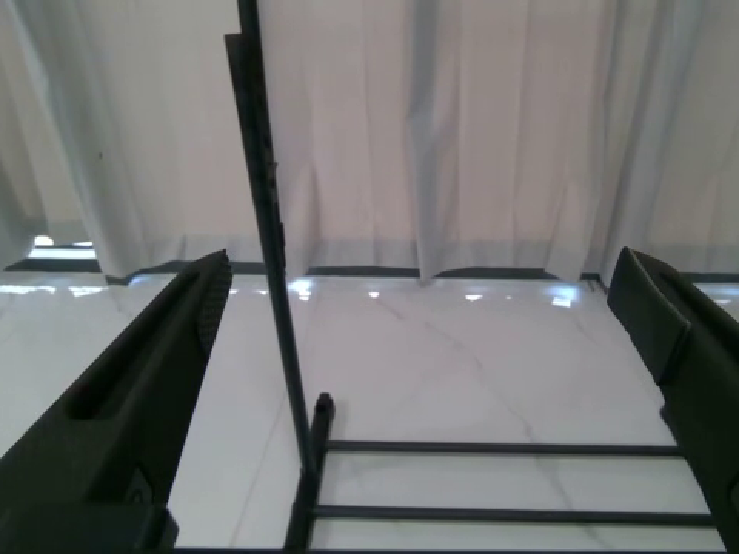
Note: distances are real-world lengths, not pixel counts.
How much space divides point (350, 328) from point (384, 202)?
1.267 feet

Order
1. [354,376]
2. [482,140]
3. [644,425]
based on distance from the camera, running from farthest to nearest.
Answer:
[482,140] → [354,376] → [644,425]

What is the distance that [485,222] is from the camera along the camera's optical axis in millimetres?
1453

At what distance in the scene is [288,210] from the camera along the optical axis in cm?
143.4

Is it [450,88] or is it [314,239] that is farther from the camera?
[314,239]

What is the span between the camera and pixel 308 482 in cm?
86.3

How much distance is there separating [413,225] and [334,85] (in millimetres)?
439

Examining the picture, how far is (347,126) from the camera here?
1.353 m

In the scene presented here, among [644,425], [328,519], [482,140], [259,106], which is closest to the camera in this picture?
[259,106]

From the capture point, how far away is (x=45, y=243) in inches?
63.49

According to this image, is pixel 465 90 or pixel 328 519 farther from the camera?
pixel 465 90

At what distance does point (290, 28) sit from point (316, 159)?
1.110 ft

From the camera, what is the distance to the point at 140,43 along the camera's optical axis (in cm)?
127.2

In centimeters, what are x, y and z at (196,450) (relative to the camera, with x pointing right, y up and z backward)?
(-33.8, -34.0, -97.9)

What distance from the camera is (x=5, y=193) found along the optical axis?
4.851 ft

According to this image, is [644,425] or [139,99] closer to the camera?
[644,425]

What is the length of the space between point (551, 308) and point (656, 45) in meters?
0.679

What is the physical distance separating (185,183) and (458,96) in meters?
0.810

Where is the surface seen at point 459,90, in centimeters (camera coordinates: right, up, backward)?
(23.5, 48.5, -128.8)

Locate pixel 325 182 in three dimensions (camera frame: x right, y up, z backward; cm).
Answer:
(-12.4, 27.2, -144.3)

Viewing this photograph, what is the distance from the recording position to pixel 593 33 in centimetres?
117.0

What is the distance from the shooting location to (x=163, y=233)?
154.9 cm

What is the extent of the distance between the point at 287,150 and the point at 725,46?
1107 mm
